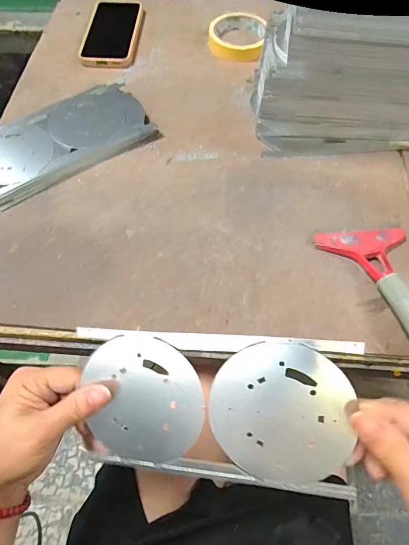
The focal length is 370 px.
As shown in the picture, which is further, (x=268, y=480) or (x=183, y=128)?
(x=183, y=128)

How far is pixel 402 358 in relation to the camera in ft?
1.148

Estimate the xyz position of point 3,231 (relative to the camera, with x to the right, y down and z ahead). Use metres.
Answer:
(-0.224, -0.045, 0.406)

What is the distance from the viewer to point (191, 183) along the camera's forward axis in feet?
1.460

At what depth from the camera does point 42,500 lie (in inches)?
37.44

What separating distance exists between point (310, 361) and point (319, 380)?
1.4 centimetres

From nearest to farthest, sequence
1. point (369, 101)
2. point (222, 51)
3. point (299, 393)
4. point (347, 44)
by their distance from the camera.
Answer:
point (299, 393) < point (347, 44) < point (369, 101) < point (222, 51)

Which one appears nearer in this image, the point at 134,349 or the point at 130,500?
the point at 134,349

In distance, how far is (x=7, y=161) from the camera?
1.424 ft

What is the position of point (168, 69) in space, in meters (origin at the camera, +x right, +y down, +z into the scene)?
(-0.054, -0.300, 0.550)

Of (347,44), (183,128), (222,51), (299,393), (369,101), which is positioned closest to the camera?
(299,393)

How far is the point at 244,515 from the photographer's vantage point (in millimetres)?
405

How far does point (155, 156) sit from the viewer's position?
0.466 metres

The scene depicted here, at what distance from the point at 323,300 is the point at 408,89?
0.846 feet

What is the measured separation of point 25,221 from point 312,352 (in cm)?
34.4

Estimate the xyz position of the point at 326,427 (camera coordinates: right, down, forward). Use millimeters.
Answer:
(78, 99, 234)

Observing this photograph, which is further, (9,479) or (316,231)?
(316,231)

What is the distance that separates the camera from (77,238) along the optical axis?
0.405 m

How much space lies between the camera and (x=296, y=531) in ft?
1.356

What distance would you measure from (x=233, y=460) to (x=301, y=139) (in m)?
0.390

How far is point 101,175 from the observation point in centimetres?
45.1

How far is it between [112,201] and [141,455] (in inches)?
11.03

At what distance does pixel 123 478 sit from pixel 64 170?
36.1 cm
